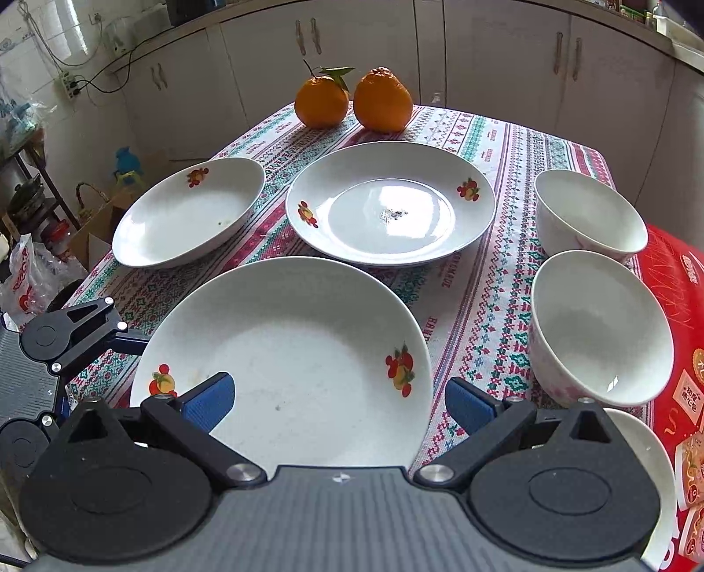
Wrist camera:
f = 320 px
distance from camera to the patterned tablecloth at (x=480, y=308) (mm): 221
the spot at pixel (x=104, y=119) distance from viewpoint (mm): 1228
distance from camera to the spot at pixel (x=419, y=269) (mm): 250
